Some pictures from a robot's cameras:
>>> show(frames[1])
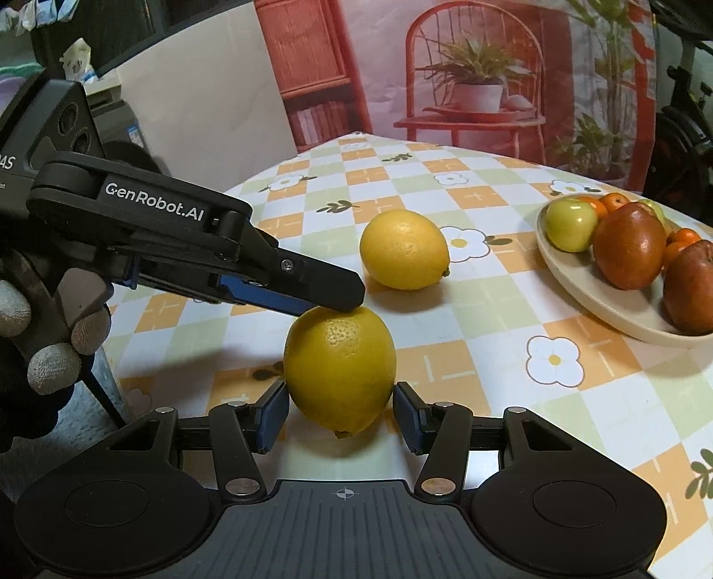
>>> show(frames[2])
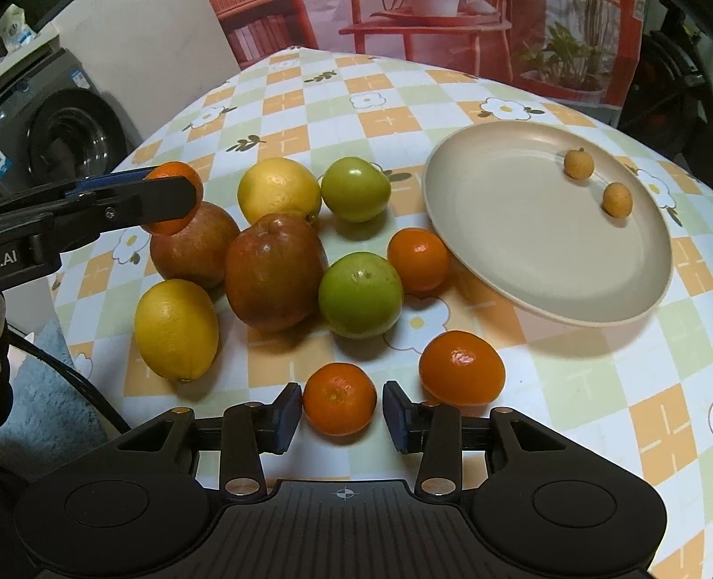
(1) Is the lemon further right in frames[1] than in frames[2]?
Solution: Yes
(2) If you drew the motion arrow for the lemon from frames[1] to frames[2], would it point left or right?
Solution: Left
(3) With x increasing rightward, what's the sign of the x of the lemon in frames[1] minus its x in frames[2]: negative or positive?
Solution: Positive
